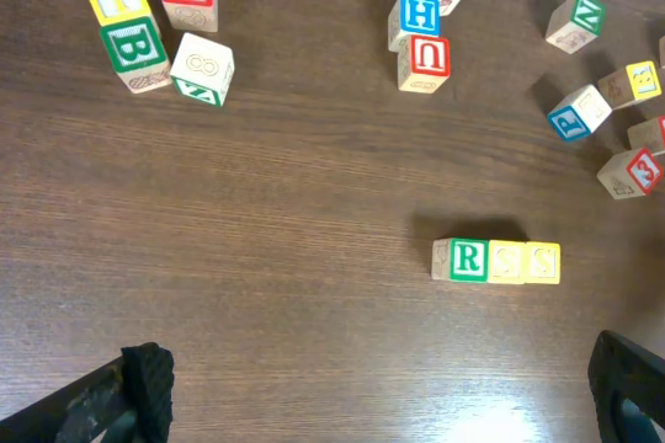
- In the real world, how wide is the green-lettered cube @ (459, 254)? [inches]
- A gripper closing on the green-lettered cube @ (459, 254) needs an opening of about 1.6 in.
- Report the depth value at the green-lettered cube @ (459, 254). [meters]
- From where the picture was taken, the green-lettered cube @ (459, 254) is about 0.282 m away.
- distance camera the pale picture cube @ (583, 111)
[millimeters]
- The pale picture cube @ (583, 111) appears at a camera distance of 320 mm.
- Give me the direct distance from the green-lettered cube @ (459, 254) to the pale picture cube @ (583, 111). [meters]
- The direct distance between the green-lettered cube @ (459, 254) and the pale picture cube @ (583, 111) works out to 0.160 m.
